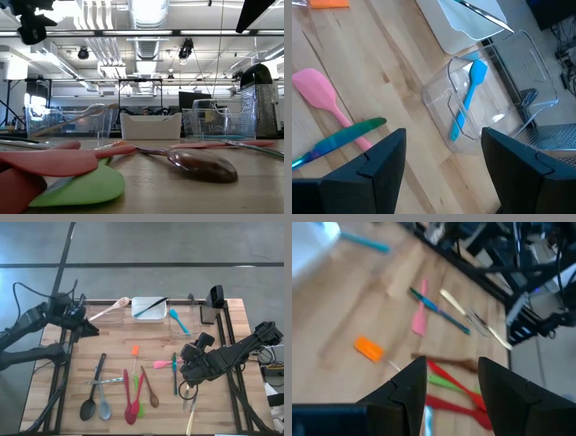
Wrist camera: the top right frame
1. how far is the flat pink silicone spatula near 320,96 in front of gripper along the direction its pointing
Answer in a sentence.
The approach depth from the fingertips to the flat pink silicone spatula near 320,96 is about 16.8 cm.
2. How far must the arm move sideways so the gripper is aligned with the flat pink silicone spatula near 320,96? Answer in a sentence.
Measured sideways from the fingers, the position of the flat pink silicone spatula near 320,96 is 16.7 cm left.
